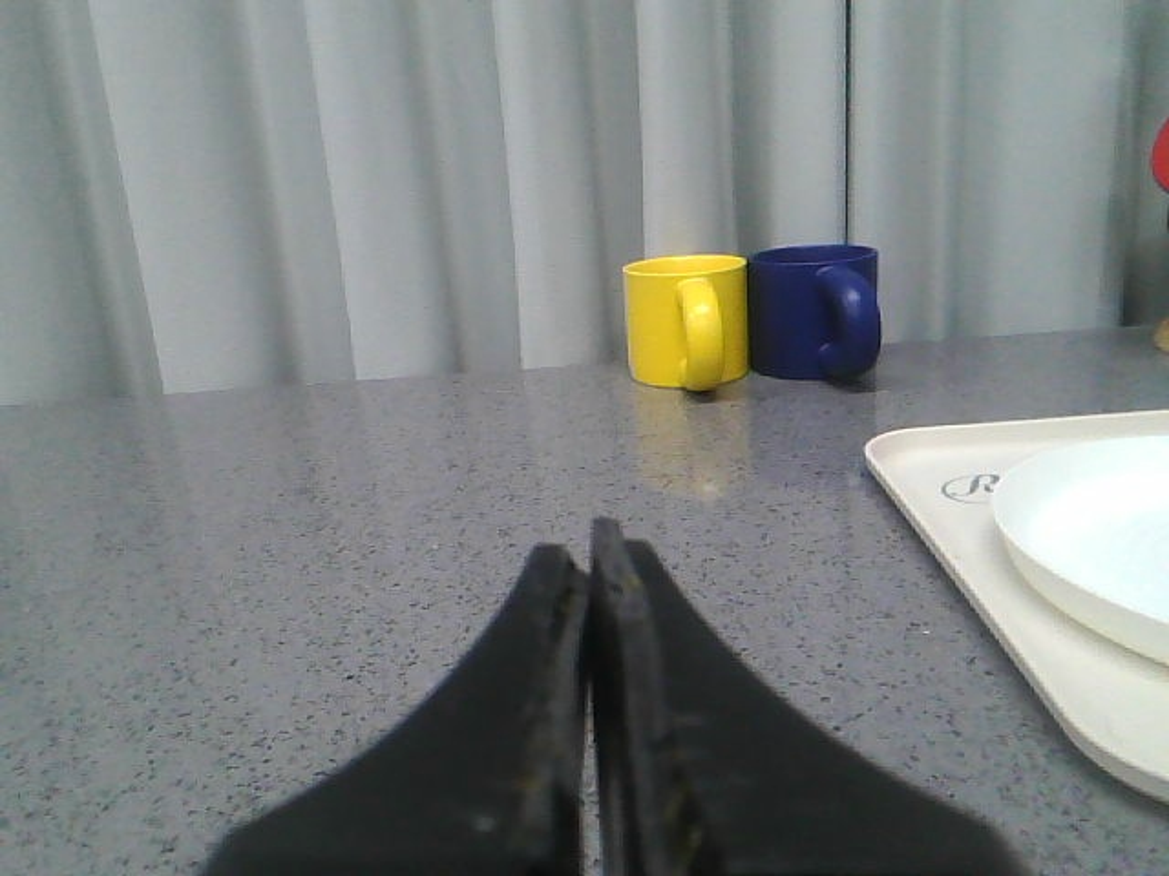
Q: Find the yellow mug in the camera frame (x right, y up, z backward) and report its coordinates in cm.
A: (6.4, 6.4, -58.8)
